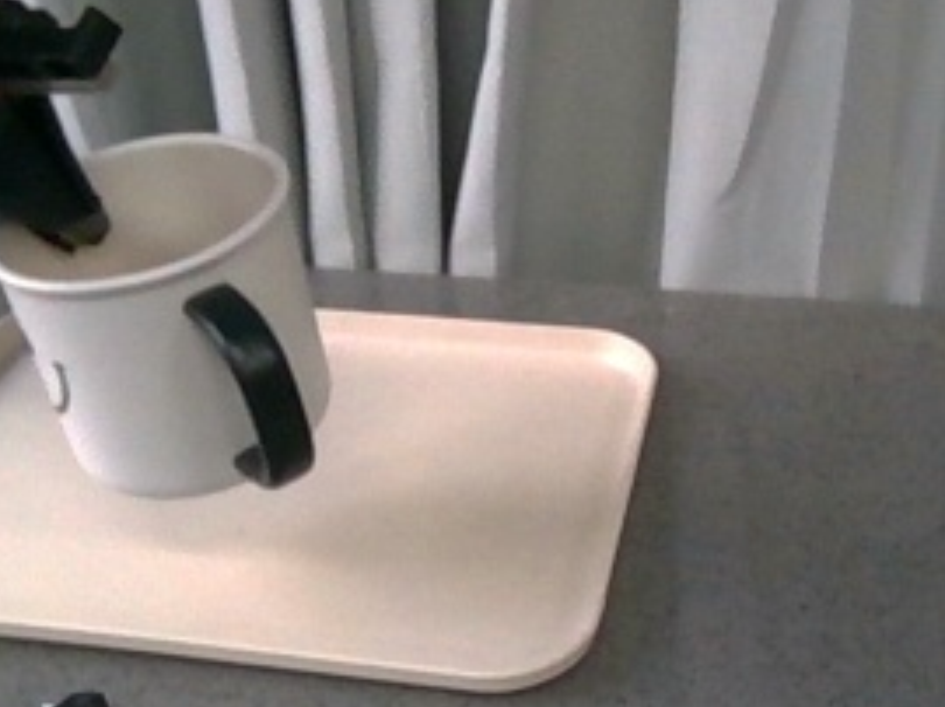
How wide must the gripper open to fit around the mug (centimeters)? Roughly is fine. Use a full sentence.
Width-wise, the mug comes in at 9 centimeters.
